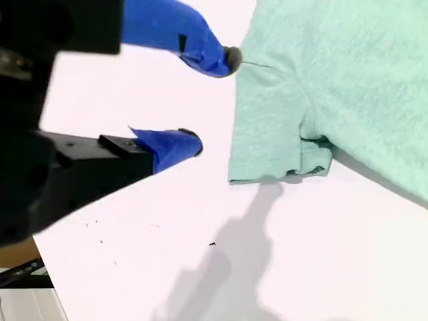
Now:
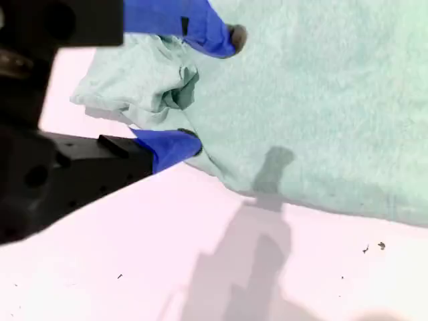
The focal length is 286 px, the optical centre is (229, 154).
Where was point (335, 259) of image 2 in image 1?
out of view
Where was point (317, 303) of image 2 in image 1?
out of view
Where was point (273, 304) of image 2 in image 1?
out of view
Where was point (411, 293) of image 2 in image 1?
out of view
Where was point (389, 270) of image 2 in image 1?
out of view
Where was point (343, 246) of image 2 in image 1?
out of view
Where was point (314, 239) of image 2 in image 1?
out of view
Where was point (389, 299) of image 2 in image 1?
out of view
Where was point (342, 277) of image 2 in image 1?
out of view
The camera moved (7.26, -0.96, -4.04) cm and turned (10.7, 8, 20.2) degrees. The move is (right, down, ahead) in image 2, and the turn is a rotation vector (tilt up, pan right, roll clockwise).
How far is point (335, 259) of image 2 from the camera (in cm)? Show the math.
In image 1: out of view, so can't triangulate
Estimated depth ≈ 14.4 cm
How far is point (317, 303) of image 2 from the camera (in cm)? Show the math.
In image 1: out of view, so can't triangulate
Estimated depth ≈ 14.4 cm
